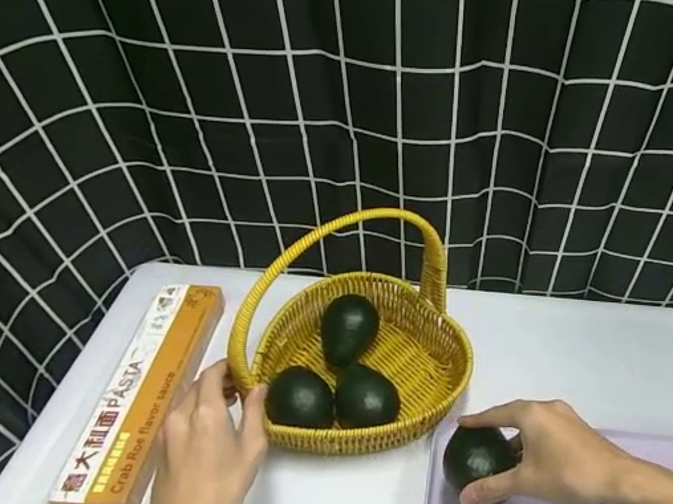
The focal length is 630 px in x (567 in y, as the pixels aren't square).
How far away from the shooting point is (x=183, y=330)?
29.09 inches

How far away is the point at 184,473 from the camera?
1.591 feet

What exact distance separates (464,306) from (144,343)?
0.36 metres

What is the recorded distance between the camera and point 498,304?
2.574 ft

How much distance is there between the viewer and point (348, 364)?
679 mm

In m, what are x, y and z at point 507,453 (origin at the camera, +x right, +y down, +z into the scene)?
(0.143, 0.191, 0.519)

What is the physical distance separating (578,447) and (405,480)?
0.23 metres

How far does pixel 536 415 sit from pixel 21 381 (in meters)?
0.55

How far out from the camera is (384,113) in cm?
60.2

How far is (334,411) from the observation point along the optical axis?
0.64 metres

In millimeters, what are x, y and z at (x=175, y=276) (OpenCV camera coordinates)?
(-190, 34, 835)

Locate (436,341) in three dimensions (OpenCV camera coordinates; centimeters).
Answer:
(11.1, 11.2, 70.3)

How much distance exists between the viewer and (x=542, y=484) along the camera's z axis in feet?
1.45

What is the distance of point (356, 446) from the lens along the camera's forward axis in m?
0.62

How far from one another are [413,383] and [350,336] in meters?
0.09

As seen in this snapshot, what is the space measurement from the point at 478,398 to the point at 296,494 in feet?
0.70

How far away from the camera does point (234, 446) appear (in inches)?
19.60
